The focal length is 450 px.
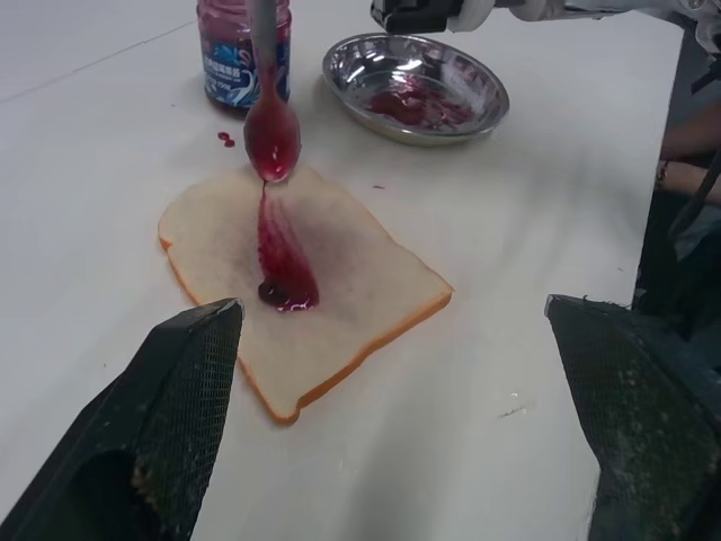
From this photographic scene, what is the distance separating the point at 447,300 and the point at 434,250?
40 mm

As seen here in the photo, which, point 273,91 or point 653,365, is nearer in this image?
point 653,365

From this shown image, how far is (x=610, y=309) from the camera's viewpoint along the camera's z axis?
0.083 metres

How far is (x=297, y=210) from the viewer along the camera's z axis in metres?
0.239

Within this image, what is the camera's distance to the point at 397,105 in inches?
13.53

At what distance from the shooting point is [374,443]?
0.185m

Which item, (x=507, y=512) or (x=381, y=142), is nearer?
(x=507, y=512)

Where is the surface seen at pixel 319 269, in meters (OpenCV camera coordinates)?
(-0.019, -0.002, 0.220)

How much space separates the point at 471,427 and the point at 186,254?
0.503 feet

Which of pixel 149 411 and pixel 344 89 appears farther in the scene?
pixel 344 89

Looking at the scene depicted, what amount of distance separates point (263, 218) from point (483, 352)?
13.1 cm

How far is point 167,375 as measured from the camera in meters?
0.066

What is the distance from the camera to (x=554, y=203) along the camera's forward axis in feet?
0.993

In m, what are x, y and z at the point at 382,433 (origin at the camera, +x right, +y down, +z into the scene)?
(0.010, 0.067, 0.188)

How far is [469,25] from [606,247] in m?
0.165

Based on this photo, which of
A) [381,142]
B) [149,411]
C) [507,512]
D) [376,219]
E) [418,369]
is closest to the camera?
[149,411]

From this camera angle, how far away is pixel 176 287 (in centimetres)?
21.5

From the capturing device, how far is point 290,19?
0.271 meters

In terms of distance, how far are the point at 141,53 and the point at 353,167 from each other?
190 millimetres

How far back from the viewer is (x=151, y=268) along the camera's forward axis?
0.221 meters

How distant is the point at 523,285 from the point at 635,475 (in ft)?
0.623

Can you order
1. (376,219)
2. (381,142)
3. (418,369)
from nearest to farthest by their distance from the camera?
1. (418,369)
2. (376,219)
3. (381,142)

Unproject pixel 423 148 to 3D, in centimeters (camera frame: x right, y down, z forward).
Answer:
(4.5, -9.0, 31.8)
